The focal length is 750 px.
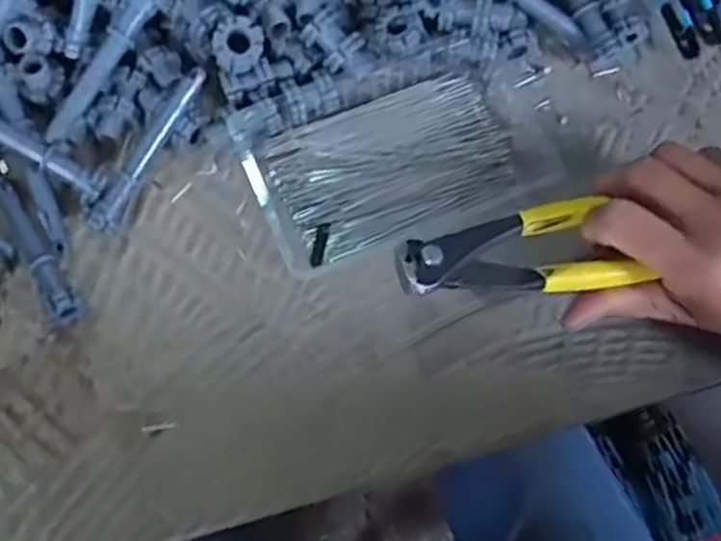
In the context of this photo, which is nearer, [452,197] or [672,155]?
[672,155]

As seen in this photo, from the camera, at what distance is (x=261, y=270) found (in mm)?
383

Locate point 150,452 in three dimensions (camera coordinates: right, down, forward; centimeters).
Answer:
(-9.8, 8.6, 35.2)

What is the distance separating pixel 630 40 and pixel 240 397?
0.28 meters

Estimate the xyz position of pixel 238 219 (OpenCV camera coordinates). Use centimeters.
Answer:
(-6.4, -2.6, 39.0)

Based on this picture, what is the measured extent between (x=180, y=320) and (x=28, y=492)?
10.3 cm

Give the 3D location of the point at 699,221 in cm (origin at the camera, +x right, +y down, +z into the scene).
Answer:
(14.5, -2.1, 32.1)

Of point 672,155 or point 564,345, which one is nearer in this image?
point 672,155

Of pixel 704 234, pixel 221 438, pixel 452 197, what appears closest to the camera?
pixel 704 234

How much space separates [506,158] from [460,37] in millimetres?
69

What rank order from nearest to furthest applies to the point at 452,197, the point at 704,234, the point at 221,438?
the point at 704,234, the point at 221,438, the point at 452,197

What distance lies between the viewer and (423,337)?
372mm

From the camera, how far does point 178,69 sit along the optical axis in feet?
1.32

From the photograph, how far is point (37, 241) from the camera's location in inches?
14.61

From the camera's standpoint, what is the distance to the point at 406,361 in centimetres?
36.7

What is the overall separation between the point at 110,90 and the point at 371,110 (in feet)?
0.45

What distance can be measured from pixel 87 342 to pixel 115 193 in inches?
2.92

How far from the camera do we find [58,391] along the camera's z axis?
35.9 cm

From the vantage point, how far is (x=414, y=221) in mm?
386

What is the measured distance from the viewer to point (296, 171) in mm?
393

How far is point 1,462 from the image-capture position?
1.137 ft

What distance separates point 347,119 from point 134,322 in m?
0.15

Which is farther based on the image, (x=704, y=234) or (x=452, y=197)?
(x=452, y=197)
